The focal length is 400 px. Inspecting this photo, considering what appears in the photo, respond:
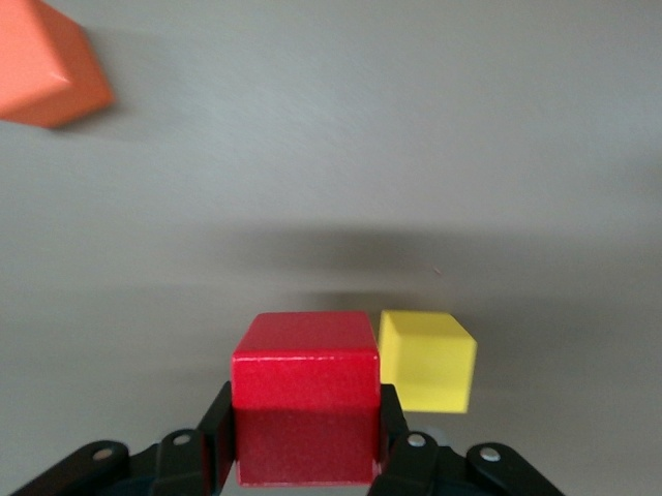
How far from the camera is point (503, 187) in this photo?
0.274m

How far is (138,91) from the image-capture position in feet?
0.821

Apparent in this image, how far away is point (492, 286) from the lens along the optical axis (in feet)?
0.941

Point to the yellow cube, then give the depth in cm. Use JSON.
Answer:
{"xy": [427, 362], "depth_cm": 24.2}

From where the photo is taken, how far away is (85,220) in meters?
0.265

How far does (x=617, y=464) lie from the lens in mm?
319

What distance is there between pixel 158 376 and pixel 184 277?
0.078 meters

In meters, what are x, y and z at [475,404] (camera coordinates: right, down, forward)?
(0.107, 0.116, 0.304)

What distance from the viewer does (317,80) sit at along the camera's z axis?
0.256 metres

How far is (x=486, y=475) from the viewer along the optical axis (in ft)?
0.323

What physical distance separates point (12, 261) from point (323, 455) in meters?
0.259

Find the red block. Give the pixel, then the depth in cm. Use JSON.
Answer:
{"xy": [305, 398], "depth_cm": 13.6}

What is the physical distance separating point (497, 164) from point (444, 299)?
3.92 inches

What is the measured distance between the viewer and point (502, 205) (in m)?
0.276

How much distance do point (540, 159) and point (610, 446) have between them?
9.29 inches

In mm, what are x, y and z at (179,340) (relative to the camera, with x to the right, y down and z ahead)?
(-110, 63, 284)

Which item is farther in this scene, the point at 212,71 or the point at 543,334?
the point at 543,334

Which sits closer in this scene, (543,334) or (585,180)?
(585,180)

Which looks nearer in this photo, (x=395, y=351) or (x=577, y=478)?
(x=395, y=351)
